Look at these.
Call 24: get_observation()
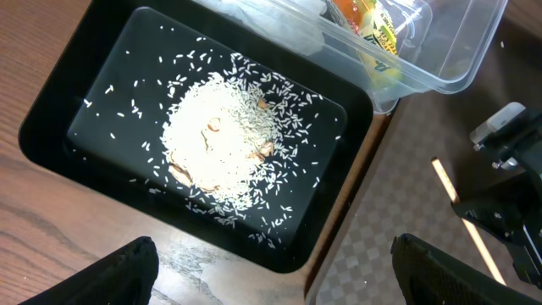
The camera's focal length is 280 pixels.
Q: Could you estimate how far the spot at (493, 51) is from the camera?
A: 31.9 cm
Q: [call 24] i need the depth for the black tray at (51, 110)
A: 24.3 cm
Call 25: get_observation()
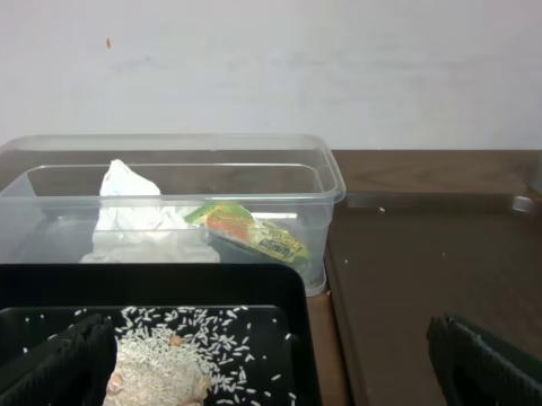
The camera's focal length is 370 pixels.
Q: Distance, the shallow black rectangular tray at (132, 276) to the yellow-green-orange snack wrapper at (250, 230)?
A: 10.7 cm
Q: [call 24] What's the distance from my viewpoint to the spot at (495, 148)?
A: 21.5 cm
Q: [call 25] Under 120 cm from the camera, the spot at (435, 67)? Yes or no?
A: Yes
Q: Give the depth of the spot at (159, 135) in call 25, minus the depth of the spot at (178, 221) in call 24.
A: 12.9 cm
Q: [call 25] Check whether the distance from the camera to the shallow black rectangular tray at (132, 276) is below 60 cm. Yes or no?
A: Yes
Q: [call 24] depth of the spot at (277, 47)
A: 25.7 cm
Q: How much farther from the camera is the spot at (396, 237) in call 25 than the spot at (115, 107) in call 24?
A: 14.1 cm
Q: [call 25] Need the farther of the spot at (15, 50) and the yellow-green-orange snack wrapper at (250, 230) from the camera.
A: The spot at (15, 50)
